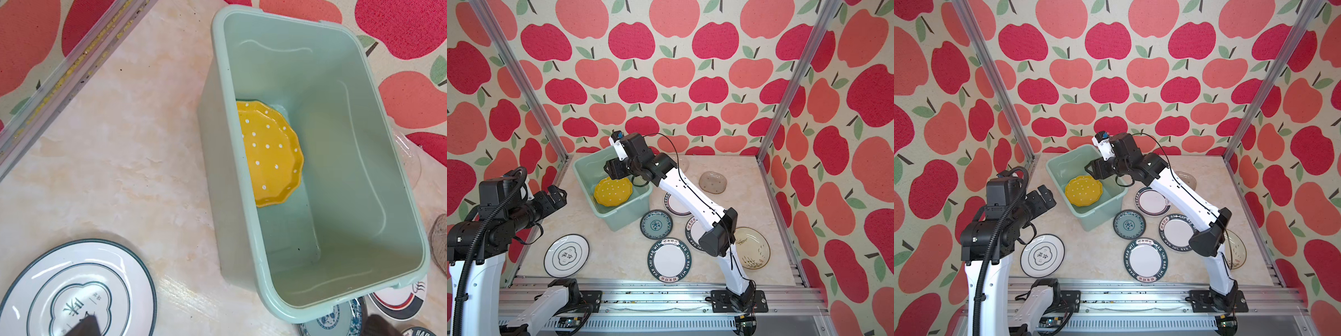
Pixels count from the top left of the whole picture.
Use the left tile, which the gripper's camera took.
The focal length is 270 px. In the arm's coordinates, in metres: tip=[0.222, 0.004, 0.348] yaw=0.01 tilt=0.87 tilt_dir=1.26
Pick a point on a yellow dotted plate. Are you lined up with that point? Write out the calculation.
Yellow dotted plate: at (270, 153)
Spot straight below the gripper: (151, 290)
Error right in the picture ≈ 0.203 m
Error up in the picture ≈ 0.225 m
Picture right, in the arm's axes = (cos(yaw), sin(yaw)) = (cos(0.01), sin(0.01)) = (1.000, 0.010)
Picture up, in the arm's axes = (-sin(yaw), cos(yaw)) = (-0.010, 1.000)
Move = error right · picture right + error up · picture up = 0.203 · (1.000, 0.010) + 0.225 · (-0.010, 1.000) = (0.201, 0.227) m
New position = tip + move = (0.222, 0.004) + (0.201, 0.227) = (0.423, 0.231) m
Distance to move = √(0.201² + 0.227²) = 0.303 m
Lined up (within 0.02 m)? 0.303 ≥ 0.02, so no
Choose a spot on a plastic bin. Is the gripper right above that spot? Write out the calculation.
Plastic bin: at (396, 204)
Spot straight below the gripper: (151, 290)
Error right in the picture ≈ 0.324 m
Error up in the picture ≈ 0.106 m
Picture right, in the arm's axes = (cos(yaw), sin(yaw)) = (cos(0.01), sin(0.01)) = (1.000, 0.010)
Picture up, in the arm's axes = (-sin(yaw), cos(yaw)) = (-0.010, 1.000)
Move = error right · picture right + error up · picture up = 0.324 · (1.000, 0.010) + 0.106 · (-0.010, 1.000) = (0.323, 0.109) m
New position = tip + move = (0.222, 0.004) + (0.323, 0.109) = (0.545, 0.113) m
Distance to move = √(0.323² + 0.109²) = 0.341 m
Lined up (within 0.02 m)? 0.341 ≥ 0.02, so no
